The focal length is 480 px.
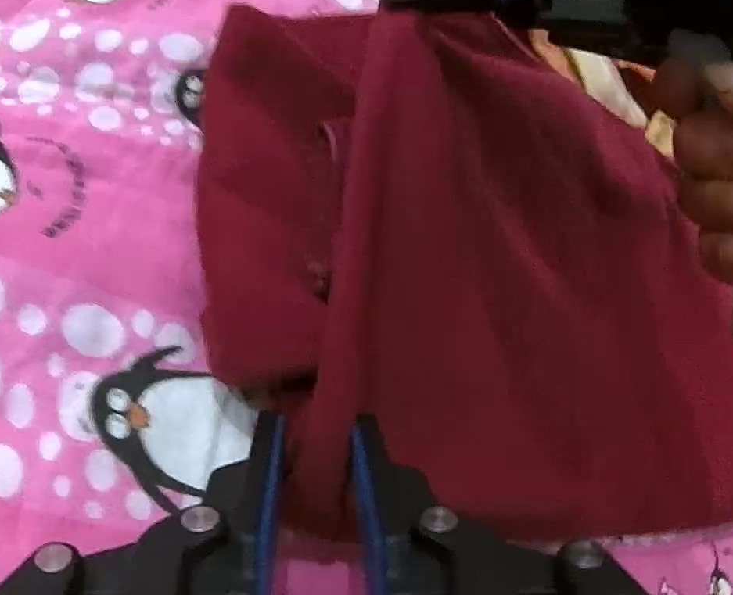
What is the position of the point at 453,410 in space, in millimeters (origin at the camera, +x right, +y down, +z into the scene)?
(24, 30, 126)

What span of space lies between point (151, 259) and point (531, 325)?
125 millimetres

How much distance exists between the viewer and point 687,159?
11.6cm

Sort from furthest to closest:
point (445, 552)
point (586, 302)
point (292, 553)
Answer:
point (586, 302), point (292, 553), point (445, 552)

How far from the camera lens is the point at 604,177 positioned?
0.174 meters

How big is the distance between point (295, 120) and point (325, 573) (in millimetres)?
139

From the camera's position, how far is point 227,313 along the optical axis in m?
0.111

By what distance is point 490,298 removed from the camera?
14.0 centimetres

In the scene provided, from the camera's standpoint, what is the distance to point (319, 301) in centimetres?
12.0

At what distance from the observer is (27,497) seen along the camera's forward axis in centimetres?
9.3

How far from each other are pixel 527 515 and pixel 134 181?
0.567 feet

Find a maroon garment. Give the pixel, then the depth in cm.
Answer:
[488,237], 14.4 cm

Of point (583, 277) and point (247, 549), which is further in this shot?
point (583, 277)

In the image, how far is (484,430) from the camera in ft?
0.422

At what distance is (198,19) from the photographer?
7.44 inches

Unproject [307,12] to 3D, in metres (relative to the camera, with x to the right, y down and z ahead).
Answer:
(-0.028, -0.153, 0.224)

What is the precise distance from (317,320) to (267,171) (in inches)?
1.96

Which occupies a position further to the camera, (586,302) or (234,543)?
(586,302)
